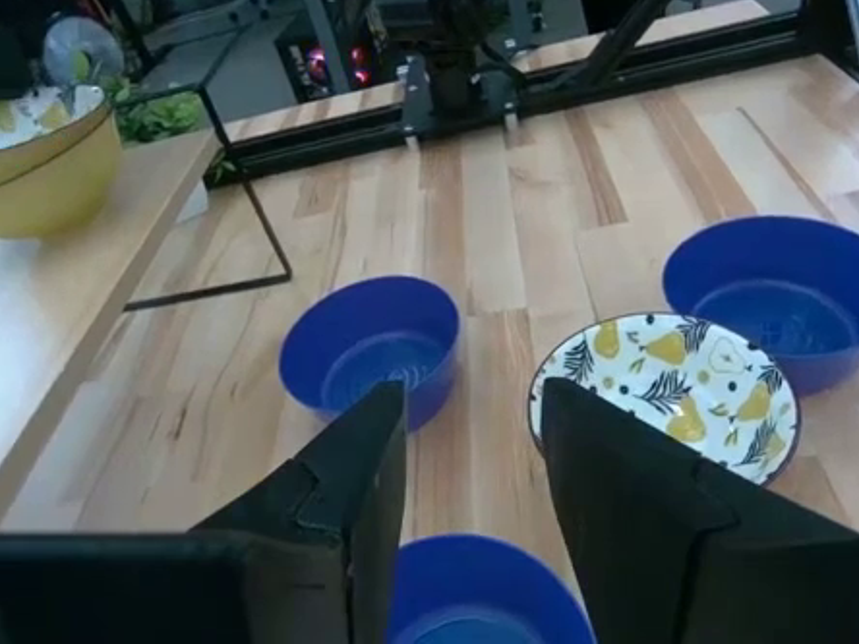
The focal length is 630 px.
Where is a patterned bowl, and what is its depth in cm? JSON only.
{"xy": [664, 364], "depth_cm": 34.9}
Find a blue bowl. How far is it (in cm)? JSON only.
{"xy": [780, 277], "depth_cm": 40.4}
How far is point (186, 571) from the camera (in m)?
0.035
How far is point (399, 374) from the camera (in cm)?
44.1
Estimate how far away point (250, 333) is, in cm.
52.0
